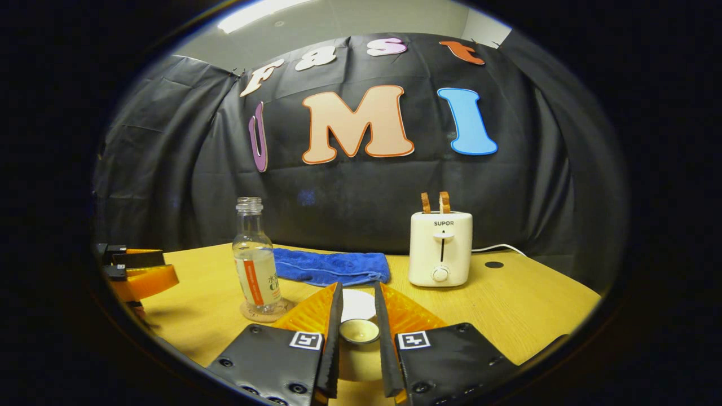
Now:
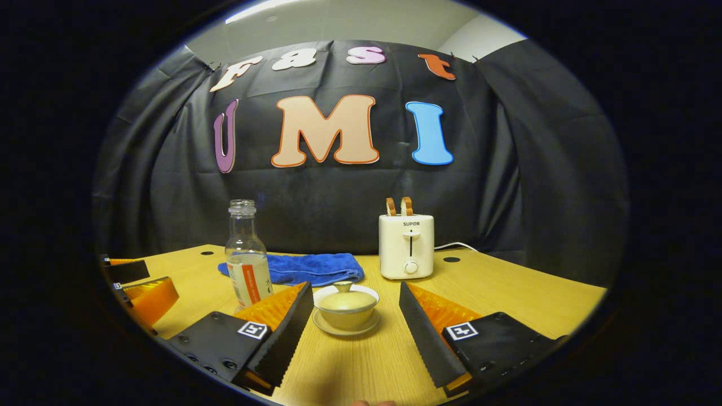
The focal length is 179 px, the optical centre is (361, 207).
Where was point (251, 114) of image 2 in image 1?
[281, 114]
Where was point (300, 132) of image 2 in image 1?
[328, 127]
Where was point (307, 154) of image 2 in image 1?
[338, 149]
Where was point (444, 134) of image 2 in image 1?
[485, 120]
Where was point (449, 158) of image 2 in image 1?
[492, 147]
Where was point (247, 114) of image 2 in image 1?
[277, 115]
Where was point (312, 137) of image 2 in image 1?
[341, 132]
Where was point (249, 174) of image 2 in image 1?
[284, 172]
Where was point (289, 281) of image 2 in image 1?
[308, 279]
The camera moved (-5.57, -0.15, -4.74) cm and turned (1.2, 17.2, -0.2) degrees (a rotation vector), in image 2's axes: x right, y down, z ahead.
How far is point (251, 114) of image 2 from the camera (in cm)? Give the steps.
Match in image 1: (281, 114)
Lens distortion: too large to triangulate
Depth ≈ 54.2 cm
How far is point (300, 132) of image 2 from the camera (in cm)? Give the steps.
Match in image 1: (328, 127)
Lens distortion: too large to triangulate
Depth ≈ 56.5 cm
